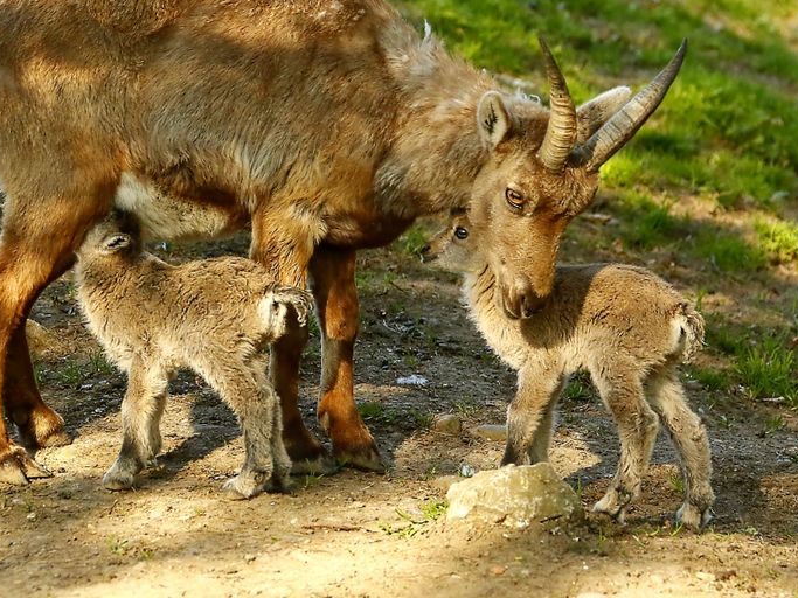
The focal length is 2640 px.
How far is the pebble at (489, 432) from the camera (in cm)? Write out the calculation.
Edges: (470, 432), (507, 433)
Physical span ≈ 21.8 cm
Apparent span = √((507 − 470)² + (433 − 432)²) = 37 px
Depth = focal length × physical span ÷ apparent span = 2640 × 21.8 ÷ 37 = 1555.5 cm
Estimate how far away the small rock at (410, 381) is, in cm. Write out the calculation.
Edges: (396, 379), (428, 381)
Physical span ≈ 21.5 cm
Apparent span = √((428 − 396)² + (381 − 379)²) = 32 px
Depth = focal length × physical span ÷ apparent span = 2640 × 21.5 ÷ 32 = 1773.8 cm
